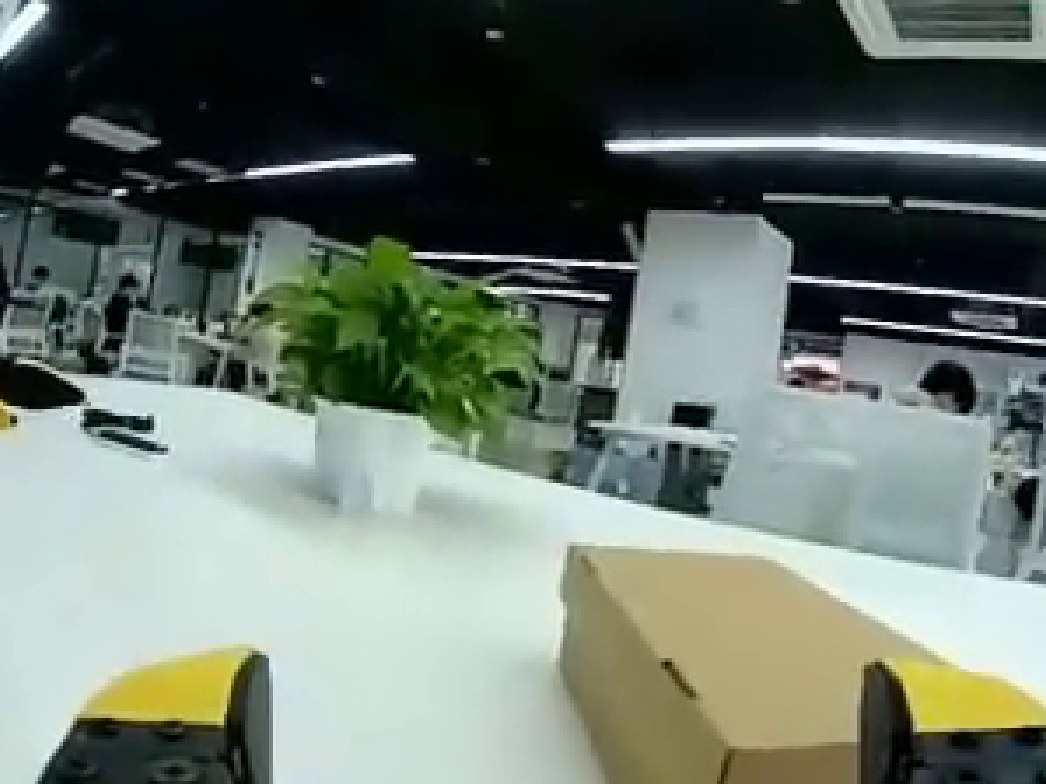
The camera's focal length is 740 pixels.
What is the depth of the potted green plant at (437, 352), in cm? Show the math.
True size: about 27.5 cm
Opposite edges: (315, 411), (517, 314)
Apparent size = sqrt((517 - 315)^2 + (411 - 314)^2) = 224 px
Depth = focal length * true size / apparent size = 740 * 27.5 / 224 = 90.8 cm
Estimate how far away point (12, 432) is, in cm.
78.1
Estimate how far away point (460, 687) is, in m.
0.43
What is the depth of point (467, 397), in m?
0.87
